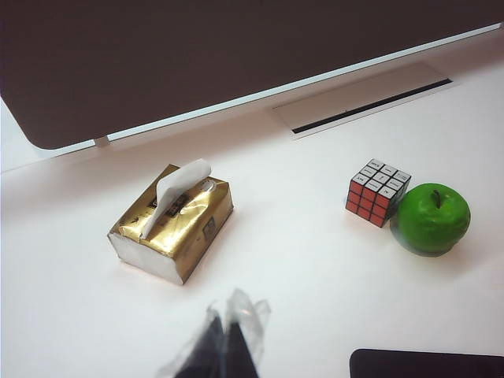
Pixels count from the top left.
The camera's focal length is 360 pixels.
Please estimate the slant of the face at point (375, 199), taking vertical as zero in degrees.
3
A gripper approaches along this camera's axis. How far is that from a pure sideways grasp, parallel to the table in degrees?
46
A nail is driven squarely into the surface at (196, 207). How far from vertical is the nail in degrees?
9
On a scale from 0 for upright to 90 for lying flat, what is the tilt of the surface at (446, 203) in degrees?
89
